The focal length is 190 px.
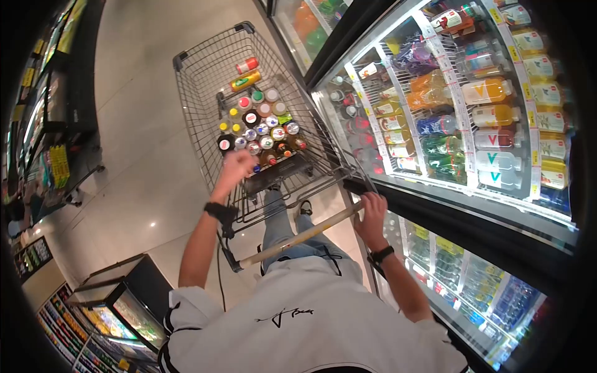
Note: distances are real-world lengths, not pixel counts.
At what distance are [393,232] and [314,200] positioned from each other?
0.644 metres

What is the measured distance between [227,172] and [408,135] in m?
0.764

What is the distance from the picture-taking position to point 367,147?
1051 millimetres

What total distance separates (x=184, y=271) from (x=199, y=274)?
0.036m

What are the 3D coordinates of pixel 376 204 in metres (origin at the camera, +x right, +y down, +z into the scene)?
(0.238, 0.068, 0.504)

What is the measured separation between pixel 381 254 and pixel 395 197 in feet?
1.075

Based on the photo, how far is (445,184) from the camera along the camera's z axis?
0.555 metres

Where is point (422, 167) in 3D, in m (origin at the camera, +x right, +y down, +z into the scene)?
(0.540, -0.053, 0.660)

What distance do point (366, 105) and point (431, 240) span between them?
760 millimetres

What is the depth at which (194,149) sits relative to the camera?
570mm

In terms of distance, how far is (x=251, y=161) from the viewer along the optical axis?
48.3cm

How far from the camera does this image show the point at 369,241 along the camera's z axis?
49.0cm

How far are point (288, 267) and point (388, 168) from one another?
752mm

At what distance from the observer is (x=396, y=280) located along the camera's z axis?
1.283 ft

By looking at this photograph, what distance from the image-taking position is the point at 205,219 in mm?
399

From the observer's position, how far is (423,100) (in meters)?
0.523

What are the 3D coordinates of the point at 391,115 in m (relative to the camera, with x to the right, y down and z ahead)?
(0.452, -0.296, 0.756)

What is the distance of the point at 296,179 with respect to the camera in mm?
1338
